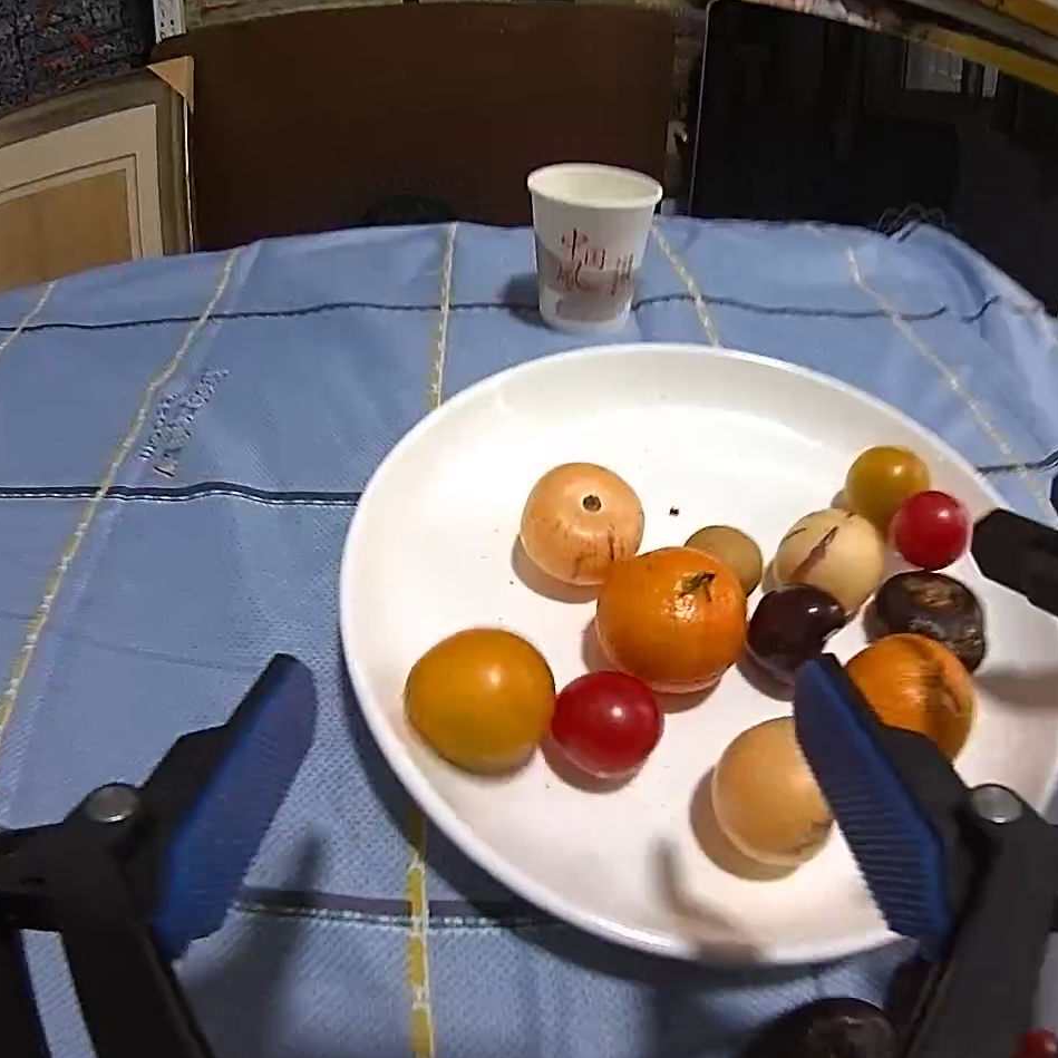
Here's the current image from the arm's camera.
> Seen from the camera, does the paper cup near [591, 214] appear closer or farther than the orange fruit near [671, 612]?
Farther
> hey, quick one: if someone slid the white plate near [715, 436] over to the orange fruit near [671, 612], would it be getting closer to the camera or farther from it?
Closer
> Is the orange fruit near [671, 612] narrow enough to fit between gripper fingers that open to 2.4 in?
Yes
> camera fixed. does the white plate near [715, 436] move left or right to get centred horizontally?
Left
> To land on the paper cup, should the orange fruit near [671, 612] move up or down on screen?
Up
